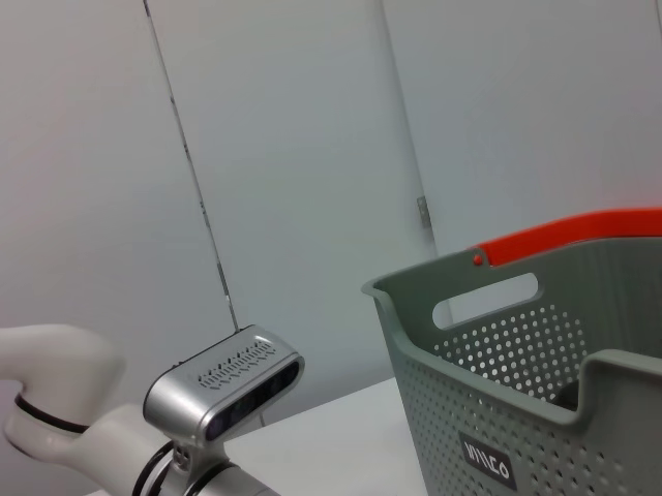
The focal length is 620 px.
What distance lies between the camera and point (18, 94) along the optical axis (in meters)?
0.77

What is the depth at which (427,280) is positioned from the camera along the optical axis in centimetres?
55.1

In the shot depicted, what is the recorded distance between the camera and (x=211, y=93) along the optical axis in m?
0.82

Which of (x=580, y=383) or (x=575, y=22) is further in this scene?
(x=575, y=22)

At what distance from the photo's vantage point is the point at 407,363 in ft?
1.50

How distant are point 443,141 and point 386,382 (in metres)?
0.33

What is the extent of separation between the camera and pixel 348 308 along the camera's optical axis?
0.89 metres

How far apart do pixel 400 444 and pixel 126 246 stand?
1.404ft

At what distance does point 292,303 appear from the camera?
34.26 inches

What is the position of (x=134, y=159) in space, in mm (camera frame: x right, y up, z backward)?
(-259, 116, -806)

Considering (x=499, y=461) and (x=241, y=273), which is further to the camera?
(x=241, y=273)

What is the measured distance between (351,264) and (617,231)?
393 mm

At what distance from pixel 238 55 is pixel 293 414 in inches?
19.51

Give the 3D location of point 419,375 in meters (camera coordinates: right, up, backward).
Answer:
(0.058, -0.089, -0.445)

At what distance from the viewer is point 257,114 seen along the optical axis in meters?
0.83

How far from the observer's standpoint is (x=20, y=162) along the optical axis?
778 millimetres

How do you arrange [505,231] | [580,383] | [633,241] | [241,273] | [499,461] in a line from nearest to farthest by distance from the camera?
[580,383], [499,461], [633,241], [505,231], [241,273]

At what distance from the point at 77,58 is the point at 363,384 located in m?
0.57

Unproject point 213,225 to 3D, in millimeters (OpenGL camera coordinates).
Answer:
(-165, 32, -836)

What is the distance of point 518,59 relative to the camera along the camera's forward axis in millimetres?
655

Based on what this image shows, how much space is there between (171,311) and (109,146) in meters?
0.23

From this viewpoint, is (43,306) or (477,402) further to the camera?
(43,306)

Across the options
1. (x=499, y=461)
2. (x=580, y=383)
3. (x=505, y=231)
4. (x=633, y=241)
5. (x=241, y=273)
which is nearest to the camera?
(x=580, y=383)
